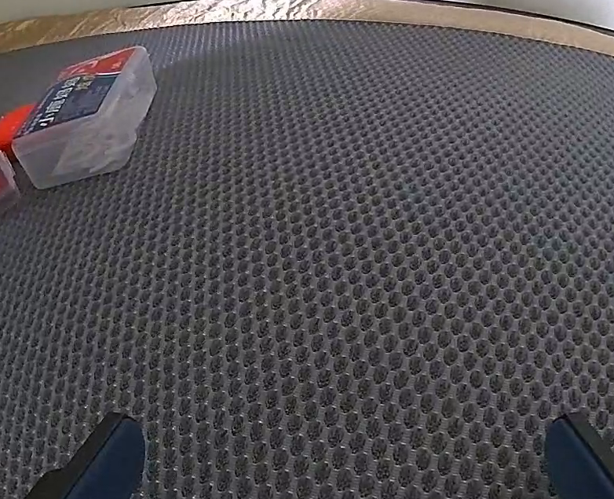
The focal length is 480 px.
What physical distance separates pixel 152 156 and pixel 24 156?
70 mm

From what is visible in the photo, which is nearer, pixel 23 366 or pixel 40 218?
pixel 23 366

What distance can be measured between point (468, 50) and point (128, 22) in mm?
329

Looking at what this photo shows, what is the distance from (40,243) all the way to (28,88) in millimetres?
247

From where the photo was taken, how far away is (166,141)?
0.245 meters

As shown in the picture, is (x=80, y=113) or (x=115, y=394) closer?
(x=115, y=394)

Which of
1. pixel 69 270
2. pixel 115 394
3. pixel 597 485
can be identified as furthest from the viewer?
pixel 69 270

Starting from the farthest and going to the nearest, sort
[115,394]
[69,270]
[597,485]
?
[69,270] → [115,394] → [597,485]

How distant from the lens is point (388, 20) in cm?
32.6

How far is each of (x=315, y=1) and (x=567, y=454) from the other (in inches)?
14.43

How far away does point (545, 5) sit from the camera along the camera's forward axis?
338mm

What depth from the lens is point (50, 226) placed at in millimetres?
214

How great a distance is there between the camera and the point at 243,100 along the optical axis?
26.2 centimetres

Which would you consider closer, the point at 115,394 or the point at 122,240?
the point at 115,394

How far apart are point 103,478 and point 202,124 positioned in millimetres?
199

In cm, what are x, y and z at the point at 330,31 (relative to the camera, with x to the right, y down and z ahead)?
(1.4, -15.3, 31.7)

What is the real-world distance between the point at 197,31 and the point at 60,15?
310 millimetres

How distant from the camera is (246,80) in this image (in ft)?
0.918

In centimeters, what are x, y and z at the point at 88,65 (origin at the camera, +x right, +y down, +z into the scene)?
(-13.3, -11.1, 25.7)

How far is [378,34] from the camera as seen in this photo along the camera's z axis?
30.8 centimetres

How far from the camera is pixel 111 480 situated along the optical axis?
9.4 centimetres

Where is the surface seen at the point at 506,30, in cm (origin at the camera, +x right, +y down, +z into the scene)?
(14.1, -16.0, 30.3)

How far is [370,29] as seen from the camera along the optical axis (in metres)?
0.315
